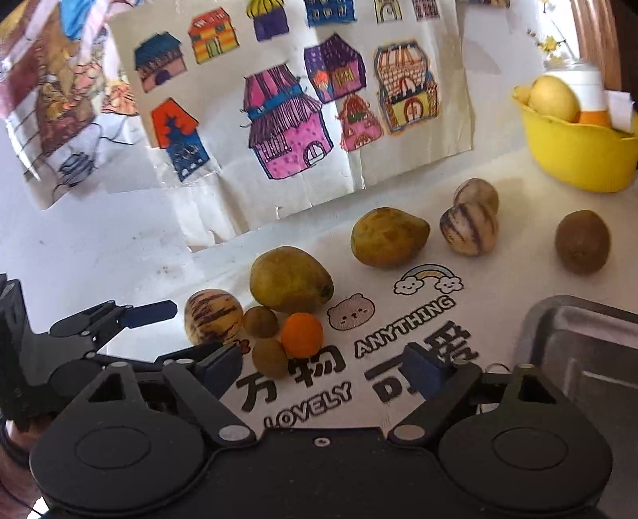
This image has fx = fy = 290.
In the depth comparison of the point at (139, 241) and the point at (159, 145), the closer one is the point at (159, 145).
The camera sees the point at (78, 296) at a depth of 27.9 centimetres.
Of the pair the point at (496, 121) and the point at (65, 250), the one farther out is the point at (496, 121).
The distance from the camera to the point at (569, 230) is 17.6 centimetres.
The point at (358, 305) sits 24.1 centimetres from the camera.
